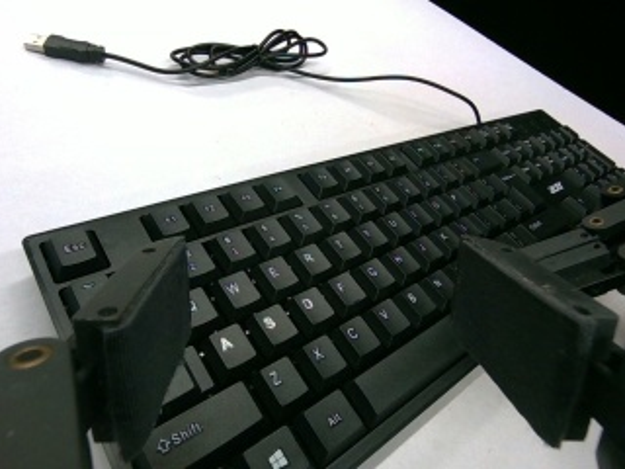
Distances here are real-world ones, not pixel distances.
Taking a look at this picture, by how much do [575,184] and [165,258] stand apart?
0.328m

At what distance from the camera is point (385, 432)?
0.496ft

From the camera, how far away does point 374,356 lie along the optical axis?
0.554 ft

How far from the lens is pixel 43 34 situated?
274 millimetres

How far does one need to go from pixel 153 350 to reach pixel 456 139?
27.4 cm

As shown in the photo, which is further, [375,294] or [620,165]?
[620,165]

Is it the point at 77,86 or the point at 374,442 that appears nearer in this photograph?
the point at 374,442

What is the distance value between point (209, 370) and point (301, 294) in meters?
0.047

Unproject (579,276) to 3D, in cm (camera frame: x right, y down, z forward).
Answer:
(10.2, 1.6, 16.7)

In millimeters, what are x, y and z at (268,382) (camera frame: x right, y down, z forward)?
(-15, 50, 143)

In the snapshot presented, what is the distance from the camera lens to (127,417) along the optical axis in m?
0.069

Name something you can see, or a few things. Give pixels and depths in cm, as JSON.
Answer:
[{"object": "letter keys", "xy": [305, 294], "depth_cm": 17.2}]

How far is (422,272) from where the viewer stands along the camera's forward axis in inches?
8.19

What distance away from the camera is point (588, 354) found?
0.066 m

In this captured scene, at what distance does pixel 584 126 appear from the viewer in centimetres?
46.6

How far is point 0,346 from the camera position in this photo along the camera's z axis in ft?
0.461

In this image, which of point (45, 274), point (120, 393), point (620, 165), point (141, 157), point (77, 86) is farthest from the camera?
point (620, 165)
